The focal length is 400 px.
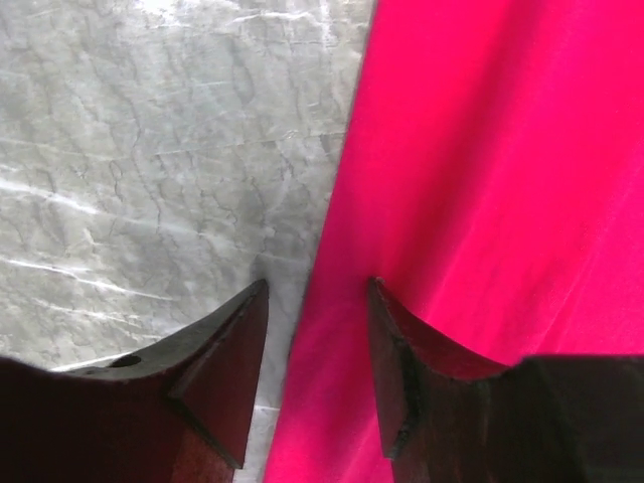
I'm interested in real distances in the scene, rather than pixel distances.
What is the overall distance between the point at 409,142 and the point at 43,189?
119mm

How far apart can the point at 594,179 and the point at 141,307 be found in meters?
0.170

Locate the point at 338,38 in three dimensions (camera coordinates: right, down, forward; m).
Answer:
(0.003, -0.058, 0.114)

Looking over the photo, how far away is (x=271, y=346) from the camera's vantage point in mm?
164

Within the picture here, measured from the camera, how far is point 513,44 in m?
0.115

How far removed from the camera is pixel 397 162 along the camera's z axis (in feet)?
0.420

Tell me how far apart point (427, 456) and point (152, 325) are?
0.406 feet

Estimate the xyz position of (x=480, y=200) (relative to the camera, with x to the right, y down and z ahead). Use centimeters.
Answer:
(5.2, -1.3, 13.5)

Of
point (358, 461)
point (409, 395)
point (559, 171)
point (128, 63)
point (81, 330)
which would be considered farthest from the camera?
point (358, 461)

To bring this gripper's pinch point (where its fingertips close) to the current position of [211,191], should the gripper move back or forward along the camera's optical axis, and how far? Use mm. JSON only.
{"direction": "back", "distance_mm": 18}

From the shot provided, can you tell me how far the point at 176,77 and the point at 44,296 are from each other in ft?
0.314

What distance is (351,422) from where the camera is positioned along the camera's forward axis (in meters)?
0.180

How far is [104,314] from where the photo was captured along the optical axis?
0.150 m

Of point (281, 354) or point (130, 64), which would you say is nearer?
point (130, 64)

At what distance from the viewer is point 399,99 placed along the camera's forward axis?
120mm

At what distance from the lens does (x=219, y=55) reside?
11.3 centimetres

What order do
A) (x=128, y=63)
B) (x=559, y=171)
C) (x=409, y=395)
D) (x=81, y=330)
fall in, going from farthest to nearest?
(x=81, y=330) > (x=559, y=171) > (x=128, y=63) > (x=409, y=395)

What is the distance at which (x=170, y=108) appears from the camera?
11.9 centimetres

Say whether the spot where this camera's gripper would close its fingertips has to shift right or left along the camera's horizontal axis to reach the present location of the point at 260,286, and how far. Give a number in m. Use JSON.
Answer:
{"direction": "left", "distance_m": 0.018}

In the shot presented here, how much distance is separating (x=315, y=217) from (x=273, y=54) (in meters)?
0.054

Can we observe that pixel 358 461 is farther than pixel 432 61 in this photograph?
Yes

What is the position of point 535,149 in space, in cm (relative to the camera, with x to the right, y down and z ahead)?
(6.7, -2.9, 12.9)

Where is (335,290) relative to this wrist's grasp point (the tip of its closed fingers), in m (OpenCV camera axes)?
(0.008, 0.001, 0.002)

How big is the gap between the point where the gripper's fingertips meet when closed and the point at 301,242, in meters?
0.019

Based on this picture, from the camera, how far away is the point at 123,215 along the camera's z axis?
0.133 m

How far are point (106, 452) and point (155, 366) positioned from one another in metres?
0.021
